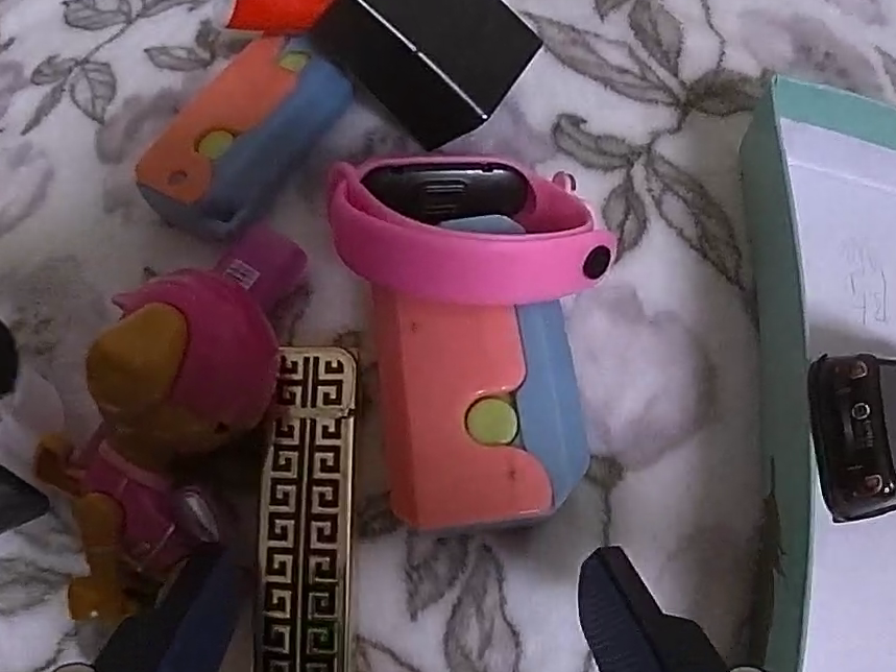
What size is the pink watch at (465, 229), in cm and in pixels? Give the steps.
Actual size ≈ 6.0 cm
Endpoints: (331, 224), (611, 236)
Size in the image = √((611 - 331)² + (236 - 224)²) = 280 px
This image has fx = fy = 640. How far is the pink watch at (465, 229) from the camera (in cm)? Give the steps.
Distance from the camera = focal length · actual size / size in the image = 640 · 6.0 / 280 = 13.7 cm
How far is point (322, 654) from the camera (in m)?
0.12
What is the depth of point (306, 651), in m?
0.12
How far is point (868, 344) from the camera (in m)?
0.14
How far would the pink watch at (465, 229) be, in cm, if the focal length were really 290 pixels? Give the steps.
Distance from the camera = focal length · actual size / size in the image = 290 · 6.0 / 280 = 6.2 cm
